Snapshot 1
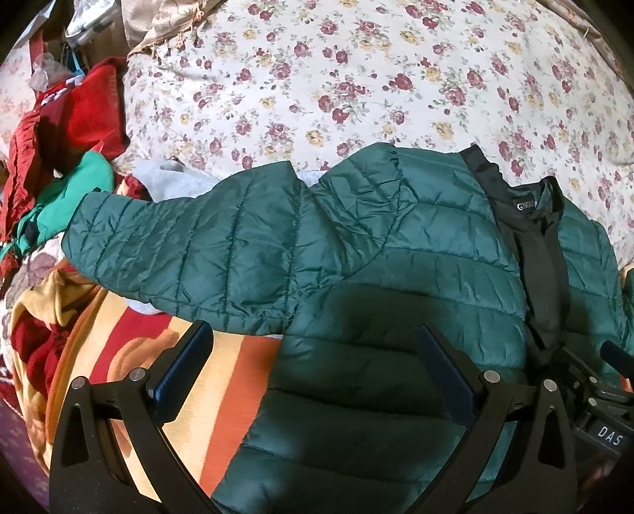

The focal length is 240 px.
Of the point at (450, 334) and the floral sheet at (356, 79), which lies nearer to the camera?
The point at (450, 334)
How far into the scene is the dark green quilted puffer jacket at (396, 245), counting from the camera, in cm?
21.7 centimetres
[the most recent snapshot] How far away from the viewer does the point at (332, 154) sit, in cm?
29.5 centimetres
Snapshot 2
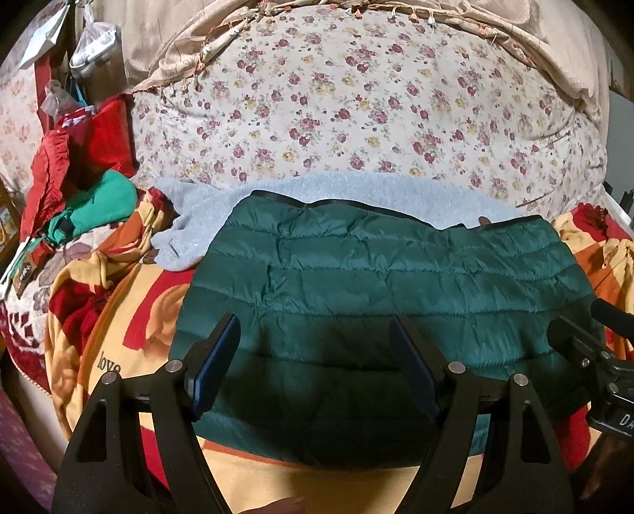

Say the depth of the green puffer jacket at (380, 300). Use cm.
16.2 centimetres
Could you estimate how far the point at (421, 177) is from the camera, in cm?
42.3 centimetres
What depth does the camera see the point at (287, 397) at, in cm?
12.4 centimetres
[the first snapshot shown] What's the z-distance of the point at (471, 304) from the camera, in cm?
17.5 centimetres
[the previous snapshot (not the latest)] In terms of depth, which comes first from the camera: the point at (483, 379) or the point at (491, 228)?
The point at (483, 379)
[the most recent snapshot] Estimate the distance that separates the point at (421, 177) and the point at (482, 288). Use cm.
33.5 centimetres
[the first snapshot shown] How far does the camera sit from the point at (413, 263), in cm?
20.1 centimetres
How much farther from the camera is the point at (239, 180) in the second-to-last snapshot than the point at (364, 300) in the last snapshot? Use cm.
6.0 centimetres
